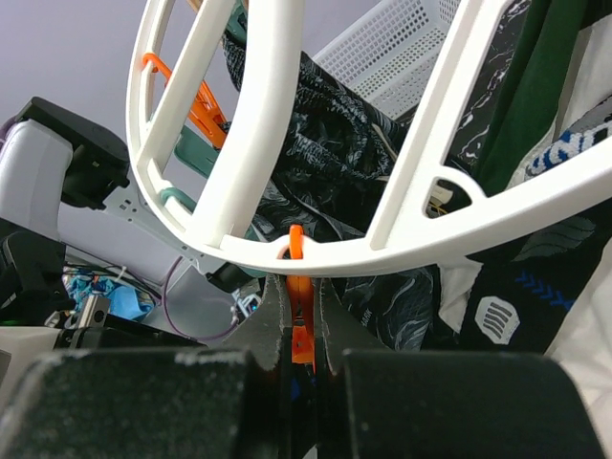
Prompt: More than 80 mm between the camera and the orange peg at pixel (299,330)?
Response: Yep.

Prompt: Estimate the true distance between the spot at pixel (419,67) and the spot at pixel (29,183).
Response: Looks like 599 mm.

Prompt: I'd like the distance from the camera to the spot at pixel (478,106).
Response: 644 mm from the camera.

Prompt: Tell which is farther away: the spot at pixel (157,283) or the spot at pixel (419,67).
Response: The spot at pixel (157,283), I'd say.

